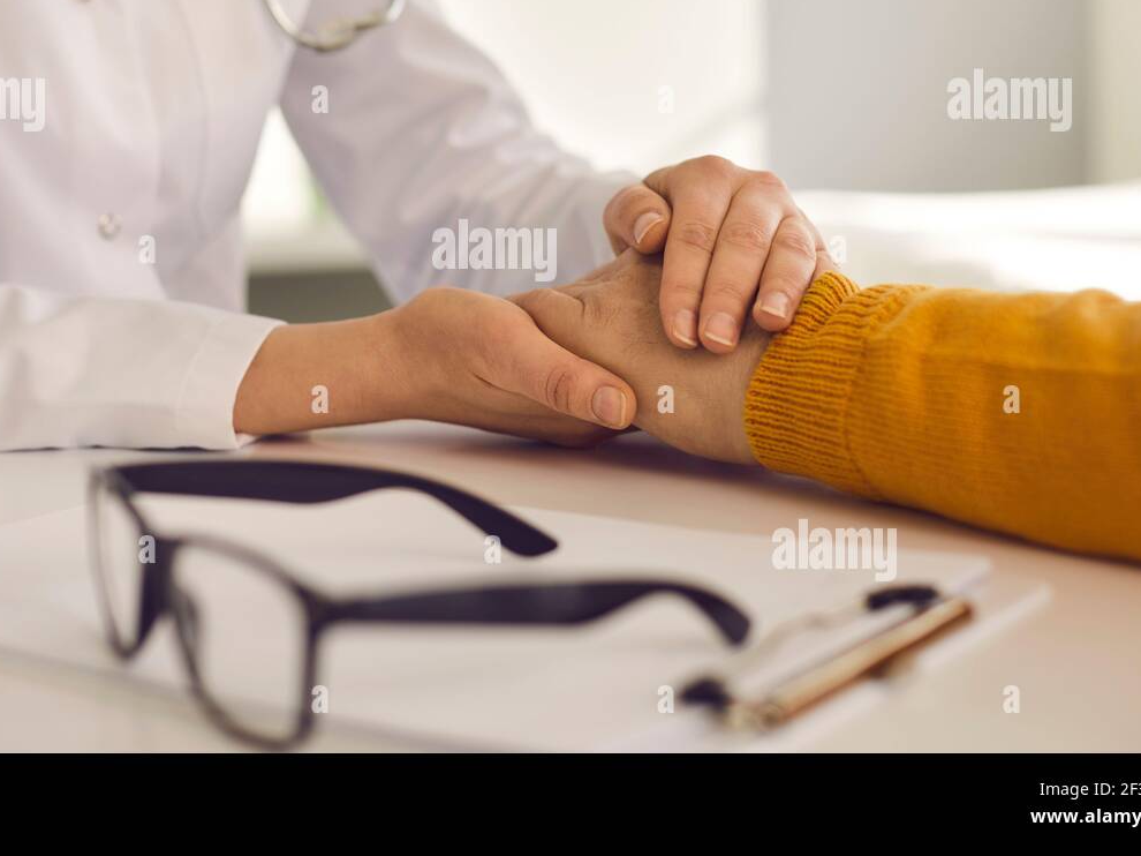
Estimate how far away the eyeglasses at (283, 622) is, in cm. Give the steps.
Endpoints: (100, 614), (748, 614)
Actual size ≈ 17.8 cm
Size in the image = 748 − 100 = 648 px
Focal length ≈ 1340 px
Depth = focal length × actual size / size in the image = 1340 × 17.8 / 648 = 36.8 cm
